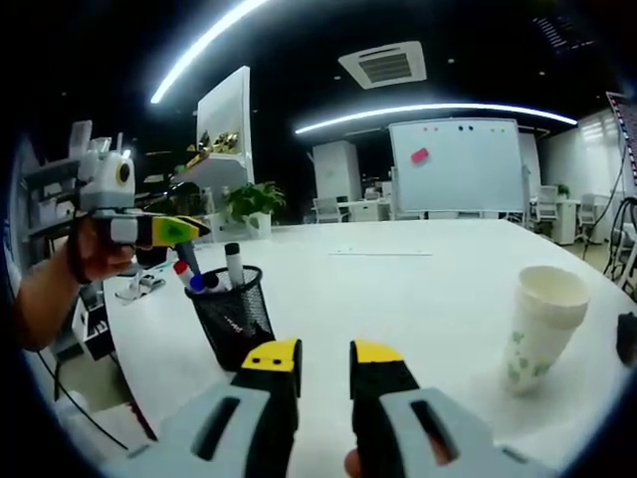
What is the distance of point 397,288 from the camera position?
345 mm

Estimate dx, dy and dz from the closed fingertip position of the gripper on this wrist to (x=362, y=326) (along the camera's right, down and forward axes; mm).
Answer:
(35, 57, 126)

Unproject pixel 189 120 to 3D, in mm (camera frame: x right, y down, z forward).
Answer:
(-2495, -2145, 2731)

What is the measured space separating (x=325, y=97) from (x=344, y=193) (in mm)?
3222

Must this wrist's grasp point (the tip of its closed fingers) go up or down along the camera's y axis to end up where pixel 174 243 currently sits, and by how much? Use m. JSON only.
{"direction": "up", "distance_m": 0.052}

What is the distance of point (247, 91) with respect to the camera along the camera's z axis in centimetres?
122.5

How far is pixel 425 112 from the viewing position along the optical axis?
3775 millimetres

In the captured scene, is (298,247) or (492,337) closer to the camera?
(492,337)

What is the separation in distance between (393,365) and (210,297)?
153 millimetres

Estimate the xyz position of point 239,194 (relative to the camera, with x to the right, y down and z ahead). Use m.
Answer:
(-0.462, -0.235, 1.017)

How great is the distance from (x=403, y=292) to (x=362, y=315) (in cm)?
9.2

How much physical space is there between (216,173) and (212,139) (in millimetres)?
375

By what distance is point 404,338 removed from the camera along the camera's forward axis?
0.704 feet

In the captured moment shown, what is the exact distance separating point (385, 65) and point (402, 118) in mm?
2843

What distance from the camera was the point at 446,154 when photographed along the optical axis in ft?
3.478

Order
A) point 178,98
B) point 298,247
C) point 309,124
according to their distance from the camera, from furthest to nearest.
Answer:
point 309,124 → point 178,98 → point 298,247

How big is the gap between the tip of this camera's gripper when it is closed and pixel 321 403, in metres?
0.088

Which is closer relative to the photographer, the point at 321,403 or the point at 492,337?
the point at 321,403

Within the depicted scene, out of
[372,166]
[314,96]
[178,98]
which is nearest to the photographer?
[178,98]

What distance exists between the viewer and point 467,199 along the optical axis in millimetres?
1063

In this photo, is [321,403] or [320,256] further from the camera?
[320,256]

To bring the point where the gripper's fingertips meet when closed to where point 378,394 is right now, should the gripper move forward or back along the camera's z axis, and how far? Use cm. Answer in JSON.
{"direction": "back", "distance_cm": 7.0}

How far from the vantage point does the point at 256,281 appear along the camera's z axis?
192mm

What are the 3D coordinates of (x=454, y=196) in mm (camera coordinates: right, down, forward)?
(780, -263, 1101)

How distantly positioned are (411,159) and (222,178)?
1.347 metres

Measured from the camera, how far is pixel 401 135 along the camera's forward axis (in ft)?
3.839

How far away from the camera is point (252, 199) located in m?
0.994
